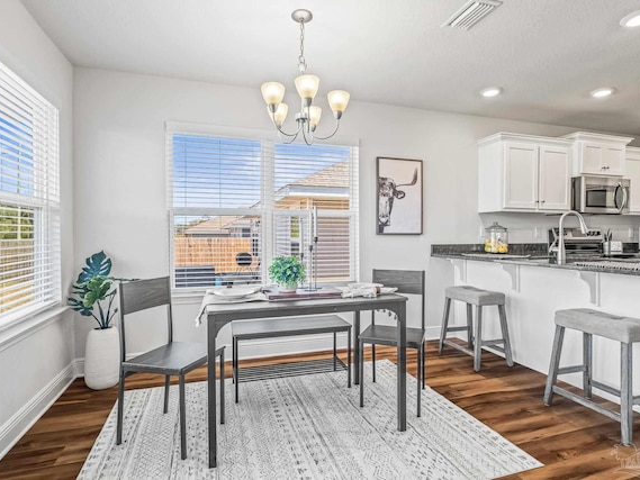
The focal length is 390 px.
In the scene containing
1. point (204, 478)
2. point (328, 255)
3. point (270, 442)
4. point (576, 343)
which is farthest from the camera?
point (328, 255)

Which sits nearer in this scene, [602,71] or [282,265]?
[282,265]

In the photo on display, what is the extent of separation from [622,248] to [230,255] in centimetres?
509

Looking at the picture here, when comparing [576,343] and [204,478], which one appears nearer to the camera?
[204,478]

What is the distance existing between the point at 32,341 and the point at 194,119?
6.96ft

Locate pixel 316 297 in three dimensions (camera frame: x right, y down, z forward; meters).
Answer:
(-0.02, 0.34, 2.31)

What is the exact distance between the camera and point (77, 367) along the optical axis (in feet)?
10.3

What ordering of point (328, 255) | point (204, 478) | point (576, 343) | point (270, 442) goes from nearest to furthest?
point (204, 478) → point (270, 442) → point (576, 343) → point (328, 255)

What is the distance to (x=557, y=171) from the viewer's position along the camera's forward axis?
441cm

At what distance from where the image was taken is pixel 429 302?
4.28m

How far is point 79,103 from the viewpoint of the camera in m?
3.18

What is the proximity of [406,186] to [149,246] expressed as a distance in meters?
2.61

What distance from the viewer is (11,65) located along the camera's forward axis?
2211 millimetres

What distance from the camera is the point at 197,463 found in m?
1.96

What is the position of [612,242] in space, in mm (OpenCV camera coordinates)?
(3744, 29, 5055)

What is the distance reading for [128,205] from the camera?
3.32 m

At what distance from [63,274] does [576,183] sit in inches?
204

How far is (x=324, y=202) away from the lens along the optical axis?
154 inches

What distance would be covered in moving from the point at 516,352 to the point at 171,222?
329 cm

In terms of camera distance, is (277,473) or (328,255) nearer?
(277,473)

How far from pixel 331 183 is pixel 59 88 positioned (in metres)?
2.38

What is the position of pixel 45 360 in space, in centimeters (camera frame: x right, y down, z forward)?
(-186, 82, 261)

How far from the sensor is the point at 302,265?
2.43 metres
